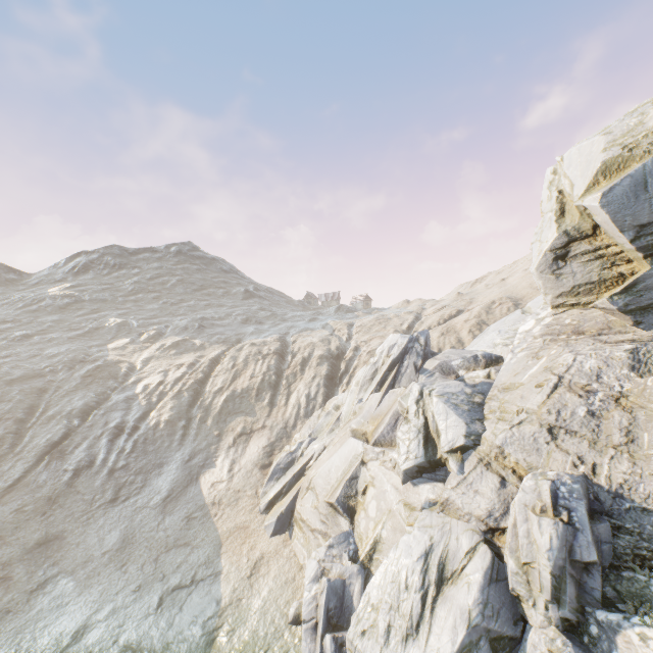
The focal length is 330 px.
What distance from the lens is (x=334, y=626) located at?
13719 mm

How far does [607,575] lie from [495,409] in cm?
689

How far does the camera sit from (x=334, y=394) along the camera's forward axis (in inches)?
1351

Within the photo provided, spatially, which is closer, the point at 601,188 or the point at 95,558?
the point at 601,188

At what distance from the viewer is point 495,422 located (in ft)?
48.6

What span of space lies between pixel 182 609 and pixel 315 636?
774 centimetres

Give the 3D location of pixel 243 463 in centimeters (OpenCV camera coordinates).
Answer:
(-699, 1153, 2744)

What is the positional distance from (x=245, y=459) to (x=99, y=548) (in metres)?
10.8

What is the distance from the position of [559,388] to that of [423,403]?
638 centimetres

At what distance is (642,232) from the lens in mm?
12422

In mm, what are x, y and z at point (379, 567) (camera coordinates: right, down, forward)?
(2146, 9856, 13336)

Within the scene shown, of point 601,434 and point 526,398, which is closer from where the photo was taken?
point 601,434

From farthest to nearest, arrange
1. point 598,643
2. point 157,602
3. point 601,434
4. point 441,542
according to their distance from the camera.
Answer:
1. point 157,602
2. point 441,542
3. point 601,434
4. point 598,643

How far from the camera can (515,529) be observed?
10859mm

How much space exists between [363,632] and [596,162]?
2070 centimetres

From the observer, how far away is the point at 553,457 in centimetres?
1205

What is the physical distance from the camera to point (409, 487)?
16078mm

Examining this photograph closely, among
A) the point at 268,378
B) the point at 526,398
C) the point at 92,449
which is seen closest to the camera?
the point at 526,398

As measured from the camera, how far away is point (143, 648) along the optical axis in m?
15.1

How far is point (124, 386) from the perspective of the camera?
39.0 metres

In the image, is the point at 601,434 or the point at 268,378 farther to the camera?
the point at 268,378

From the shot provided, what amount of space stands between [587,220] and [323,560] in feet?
66.6

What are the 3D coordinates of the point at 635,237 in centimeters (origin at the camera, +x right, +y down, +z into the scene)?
(1184, -342, 1252)
